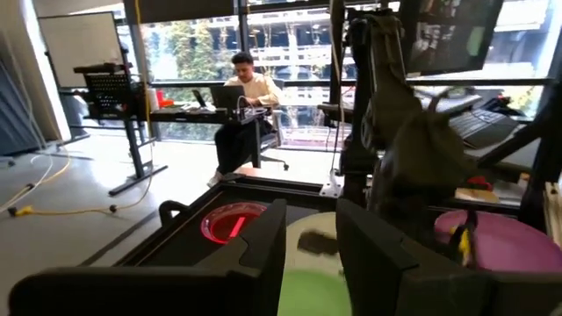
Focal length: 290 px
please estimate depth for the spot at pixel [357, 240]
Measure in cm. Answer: 8.2 cm
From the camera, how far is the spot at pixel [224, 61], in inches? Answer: 138.7 in
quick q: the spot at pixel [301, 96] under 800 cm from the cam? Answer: yes
